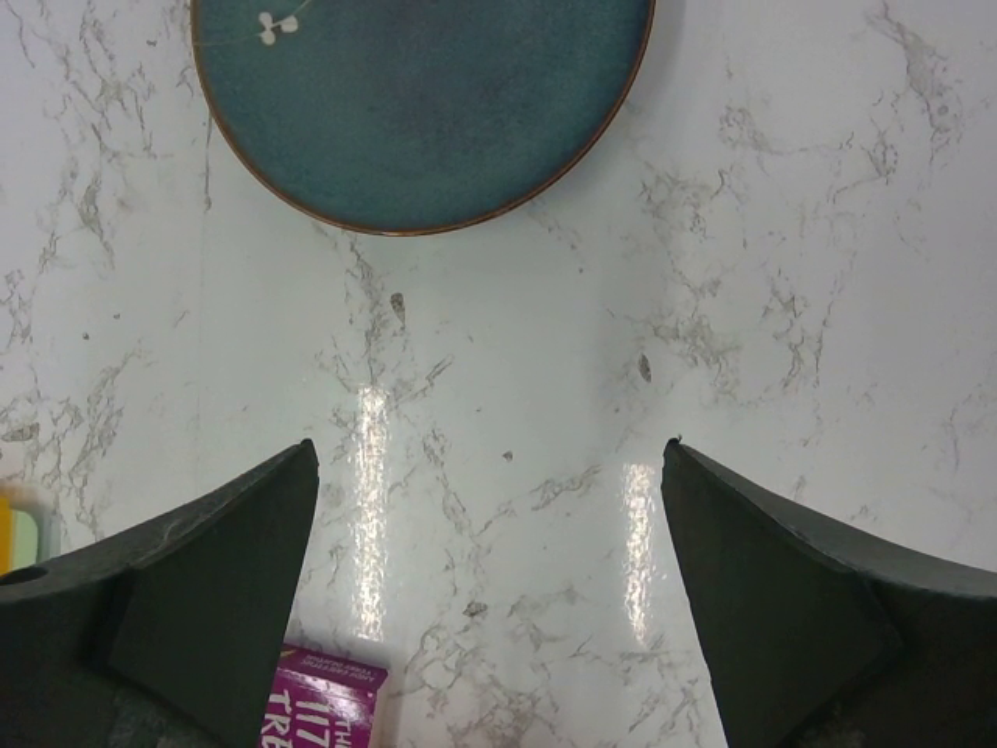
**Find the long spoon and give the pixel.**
I don't see any long spoon in this image.

